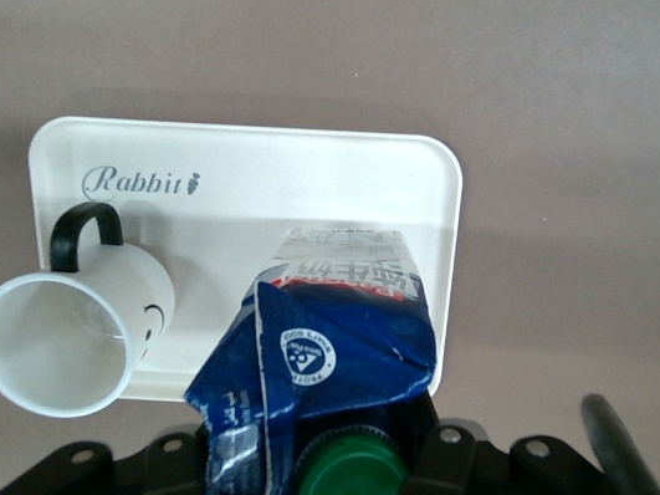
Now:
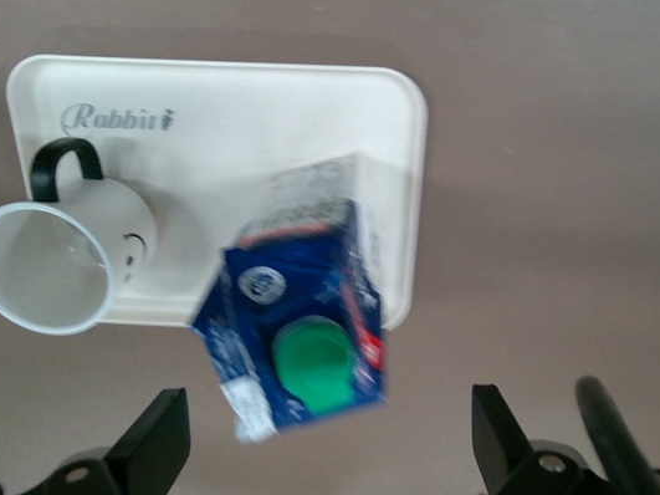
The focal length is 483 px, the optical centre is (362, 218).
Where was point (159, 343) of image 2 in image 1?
[169, 420]
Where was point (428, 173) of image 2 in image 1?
[463, 242]
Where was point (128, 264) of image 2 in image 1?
[147, 337]
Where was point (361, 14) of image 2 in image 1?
[398, 81]
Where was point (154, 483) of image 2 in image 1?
on the gripper
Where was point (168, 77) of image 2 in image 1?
[197, 141]
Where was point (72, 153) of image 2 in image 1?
[93, 219]
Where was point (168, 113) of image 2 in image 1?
[195, 177]
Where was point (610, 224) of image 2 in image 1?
[653, 295]
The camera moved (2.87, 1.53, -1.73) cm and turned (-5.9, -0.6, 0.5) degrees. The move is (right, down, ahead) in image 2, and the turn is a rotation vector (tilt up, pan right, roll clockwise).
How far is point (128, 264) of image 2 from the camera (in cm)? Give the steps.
Same point in image 1: (147, 337)
Lens distortion: small
With the camera's turn undone = (147, 337) rotated by (5.9, 0.6, -0.5) degrees = (158, 287)
Disparity in x = 158 - 128 = 30 px
Pixels from centre = 158 - 362 = -204 px
Depth = (focal length · move right - pixels from centre · move ahead) / disparity = (483 · 2.87 - (-204) · (-1.73)) / 30 = (1386.21 - 352.92) / 30 = 1033.29 / 30 = 34.4 cm
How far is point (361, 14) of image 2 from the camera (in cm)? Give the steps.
Same point in image 1: (398, 81)
Lens distortion: small
With the camera's turn undone = (398, 81) rotated by (5.9, 0.6, -0.5) degrees = (403, 25)
Disparity in x = 403 - 361 = 42 px
Pixels from centre = 403 - 362 = 41 px
Depth = (focal length · move right - pixels from centre · move ahead) / disparity = (483 · 2.87 - 41 · (-1.73)) / 42 = (1386.21 - (-70.93)) / 42 = 1457.14 / 42 = 34.7 cm
